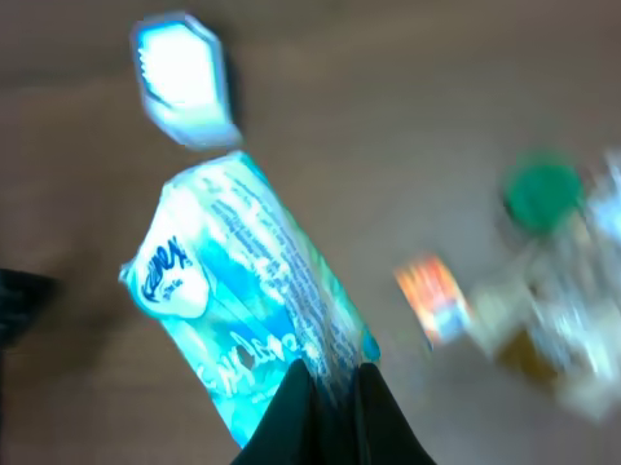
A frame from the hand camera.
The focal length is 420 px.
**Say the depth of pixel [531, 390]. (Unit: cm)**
Pixel [531, 390] sits about 39.8cm away.

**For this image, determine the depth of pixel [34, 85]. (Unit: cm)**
69.6cm, roughly.

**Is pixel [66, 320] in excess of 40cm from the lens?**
Yes.

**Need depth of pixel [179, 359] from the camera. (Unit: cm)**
52.5cm from the camera.

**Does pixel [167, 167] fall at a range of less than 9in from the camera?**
No.

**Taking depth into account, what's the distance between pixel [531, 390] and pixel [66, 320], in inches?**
My estimate is 22.7in.

